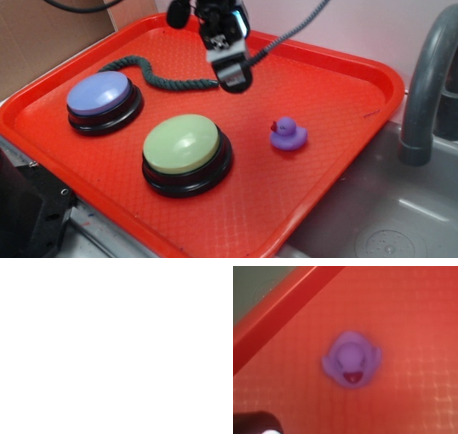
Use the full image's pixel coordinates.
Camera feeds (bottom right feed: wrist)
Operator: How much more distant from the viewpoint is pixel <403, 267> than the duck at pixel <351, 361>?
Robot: Something like 2.8 cm.
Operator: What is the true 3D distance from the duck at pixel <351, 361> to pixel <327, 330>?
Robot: Approximately 3.6 cm.
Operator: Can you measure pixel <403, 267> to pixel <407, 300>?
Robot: Just about 2.5 cm.
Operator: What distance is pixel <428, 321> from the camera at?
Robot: Pixel <428, 321> sits about 16.0 cm away.
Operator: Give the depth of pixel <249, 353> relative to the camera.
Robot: Pixel <249, 353> sits about 16.9 cm away.
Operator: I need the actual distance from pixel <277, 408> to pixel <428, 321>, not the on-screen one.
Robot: They're about 11.2 cm apart.
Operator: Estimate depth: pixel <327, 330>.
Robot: It's about 16.8 cm away.
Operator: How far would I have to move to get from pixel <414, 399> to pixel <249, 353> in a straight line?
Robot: 11.0 cm or so.
